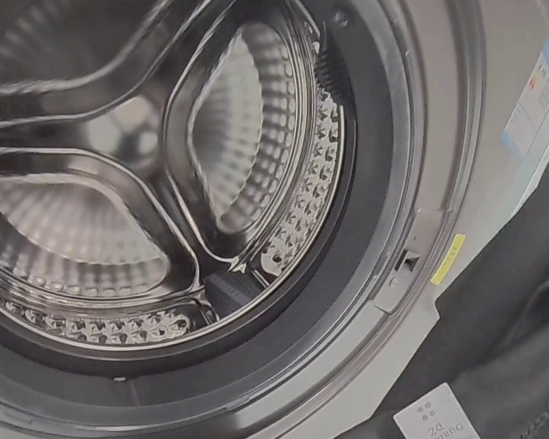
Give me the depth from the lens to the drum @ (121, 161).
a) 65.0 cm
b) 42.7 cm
b) 42.7 cm

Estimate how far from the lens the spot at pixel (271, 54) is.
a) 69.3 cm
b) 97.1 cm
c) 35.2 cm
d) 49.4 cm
d) 49.4 cm

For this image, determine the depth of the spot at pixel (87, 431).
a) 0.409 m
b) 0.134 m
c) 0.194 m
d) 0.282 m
c) 0.194 m

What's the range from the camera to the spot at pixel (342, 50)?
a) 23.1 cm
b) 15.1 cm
a) 23.1 cm

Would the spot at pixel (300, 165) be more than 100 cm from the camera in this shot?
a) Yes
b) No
b) No

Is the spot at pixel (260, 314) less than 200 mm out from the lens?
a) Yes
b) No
b) No

